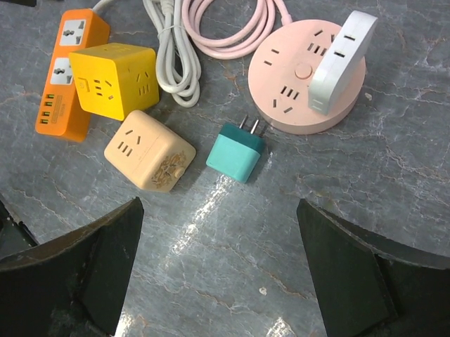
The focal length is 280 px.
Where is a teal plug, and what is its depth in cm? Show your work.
Pixel: (236, 151)
Opposite edges: (218, 136), (260, 156)
Span in the image = sqrt((260 - 218)**2 + (156 - 136)**2) = 47 px
True span ~ 4.3 cm
Depth = focal length * true span / span in the image = 280 * 4.3 / 47 = 25.6 cm
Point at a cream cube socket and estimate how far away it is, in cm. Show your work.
Pixel: (149, 154)
Opposite edges: (117, 132), (180, 176)
Span in the image = sqrt((180 - 117)**2 + (176 - 132)**2) = 77 px
True span ~ 7.3 cm
Depth = focal length * true span / span in the image = 280 * 7.3 / 77 = 26.5 cm
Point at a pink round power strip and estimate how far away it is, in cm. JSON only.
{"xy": [285, 62], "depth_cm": 24.8}
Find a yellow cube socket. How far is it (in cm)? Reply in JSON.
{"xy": [116, 83], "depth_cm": 25.1}
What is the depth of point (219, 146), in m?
0.257
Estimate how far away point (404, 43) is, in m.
0.248
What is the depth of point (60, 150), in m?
0.349
